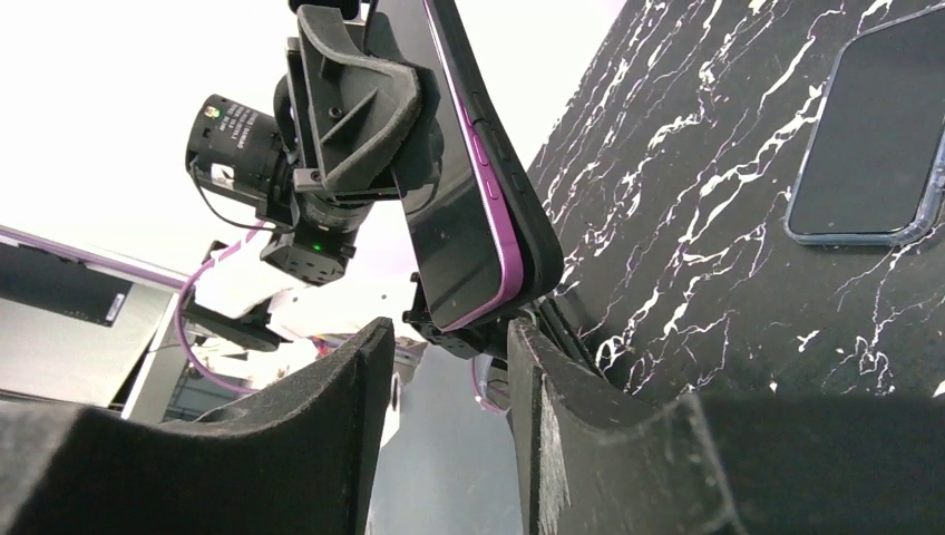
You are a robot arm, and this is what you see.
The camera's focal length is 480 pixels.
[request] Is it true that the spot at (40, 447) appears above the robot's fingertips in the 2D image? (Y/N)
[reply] N.
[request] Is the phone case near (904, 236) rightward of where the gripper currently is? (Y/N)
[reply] Y
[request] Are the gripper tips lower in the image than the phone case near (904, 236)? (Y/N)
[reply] Y.
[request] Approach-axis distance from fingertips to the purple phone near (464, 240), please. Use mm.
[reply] 35mm or so.
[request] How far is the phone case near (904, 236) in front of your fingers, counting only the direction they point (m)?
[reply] Still 0.094m.
